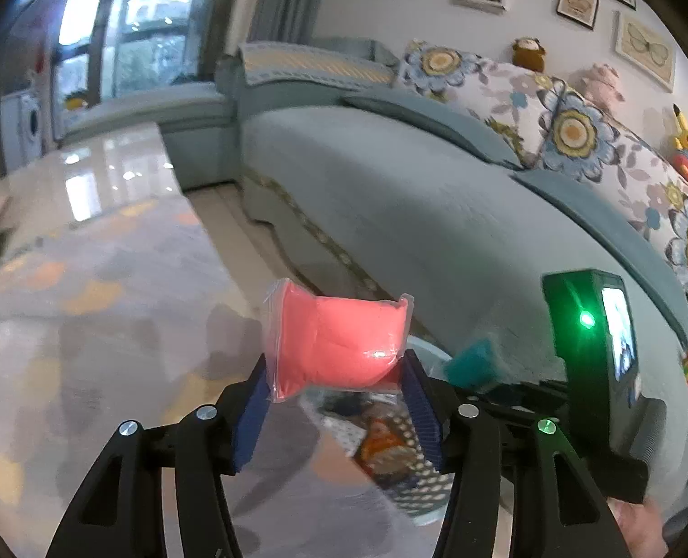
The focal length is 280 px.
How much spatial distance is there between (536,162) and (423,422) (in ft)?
3.076

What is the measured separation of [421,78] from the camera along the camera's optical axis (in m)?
0.827

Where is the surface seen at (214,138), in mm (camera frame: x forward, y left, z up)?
(892, 493, 546)

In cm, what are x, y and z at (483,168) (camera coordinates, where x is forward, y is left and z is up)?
(54.3, -31.8, 25.3)

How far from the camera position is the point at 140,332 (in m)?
0.150

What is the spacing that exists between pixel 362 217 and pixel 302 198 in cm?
21.2

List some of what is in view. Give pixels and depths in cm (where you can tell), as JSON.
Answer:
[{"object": "teal packet", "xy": [471, 362]}, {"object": "grey-blue sofa", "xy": [430, 206], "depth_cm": 39.3}]

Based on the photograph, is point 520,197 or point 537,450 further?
point 520,197

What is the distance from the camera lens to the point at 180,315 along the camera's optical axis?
16.9cm

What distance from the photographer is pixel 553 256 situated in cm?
33.0

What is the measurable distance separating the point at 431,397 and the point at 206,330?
0.480ft

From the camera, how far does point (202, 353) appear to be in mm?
153

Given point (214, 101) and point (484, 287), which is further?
point (214, 101)

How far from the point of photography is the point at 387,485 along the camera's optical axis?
33.6 cm

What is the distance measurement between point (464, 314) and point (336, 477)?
1.092 feet

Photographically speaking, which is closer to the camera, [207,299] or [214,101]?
[207,299]

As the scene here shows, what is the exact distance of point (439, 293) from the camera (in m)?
0.417

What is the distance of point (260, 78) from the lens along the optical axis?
67.8cm
